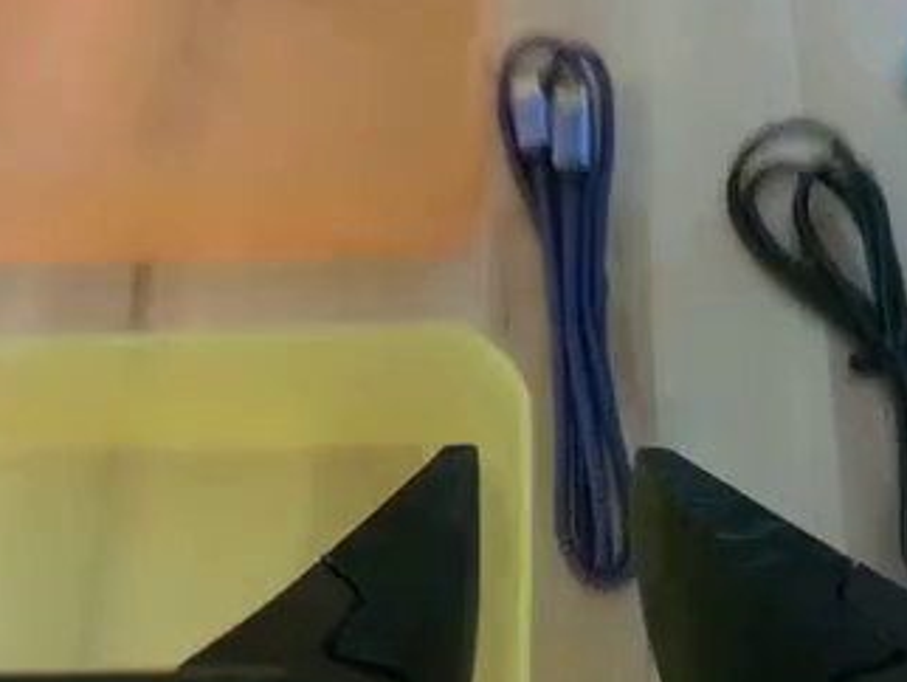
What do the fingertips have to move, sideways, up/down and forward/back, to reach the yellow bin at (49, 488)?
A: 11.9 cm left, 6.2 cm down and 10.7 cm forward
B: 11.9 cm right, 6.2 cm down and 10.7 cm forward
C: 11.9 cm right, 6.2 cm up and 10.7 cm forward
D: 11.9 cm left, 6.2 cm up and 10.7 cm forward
A
